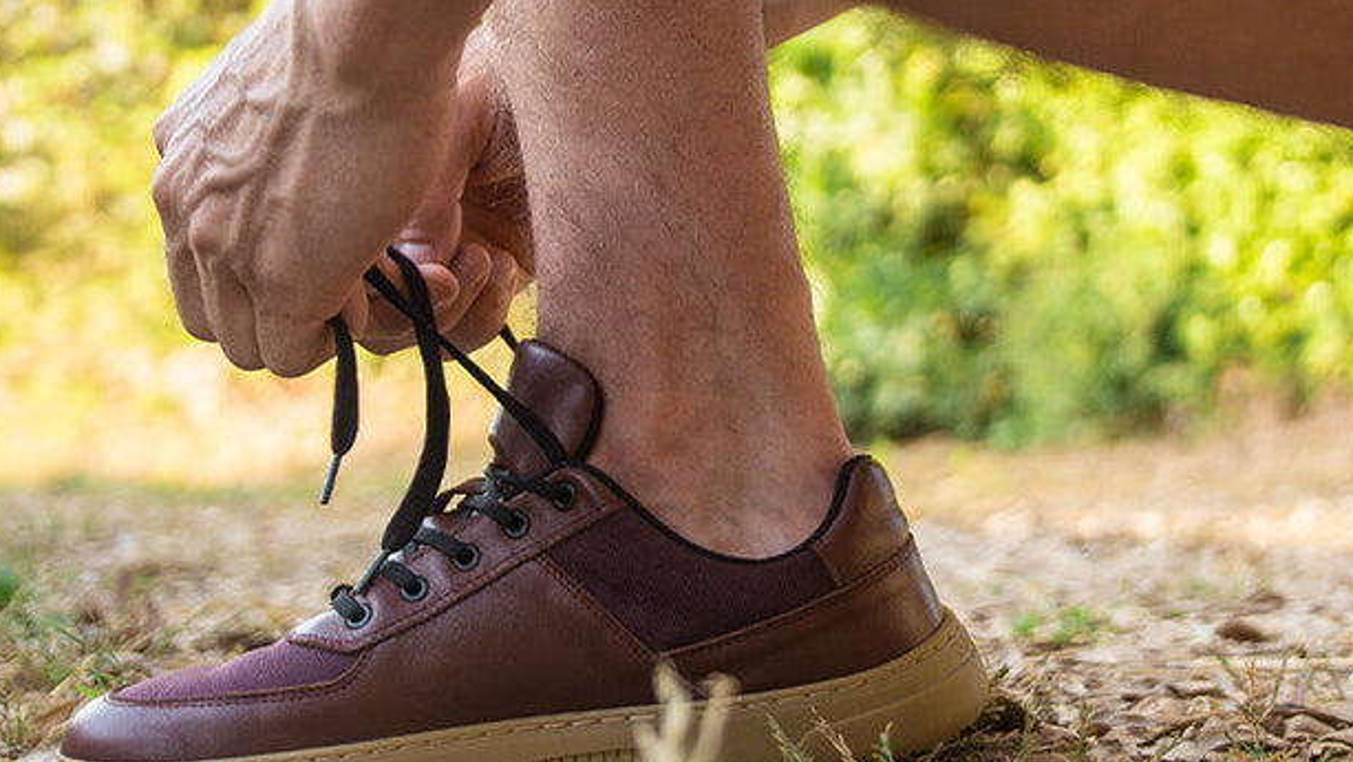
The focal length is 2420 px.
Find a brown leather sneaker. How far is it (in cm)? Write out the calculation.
Pixel: (539, 650)
Endpoints: (60, 738), (928, 579)
Size in pixels = sqrt((928 - 60)**2 + (738 - 579)**2) = 882 px
Actual size ~ 26.8 cm
Distance from the camera = focal length * actual size / size in pixels = 2420 * 26.8 / 882 = 73.5 cm
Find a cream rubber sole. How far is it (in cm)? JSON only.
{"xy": [546, 752], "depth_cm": 73.6}
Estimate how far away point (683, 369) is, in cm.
75.3
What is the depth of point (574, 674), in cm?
73.3
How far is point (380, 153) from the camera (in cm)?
65.6
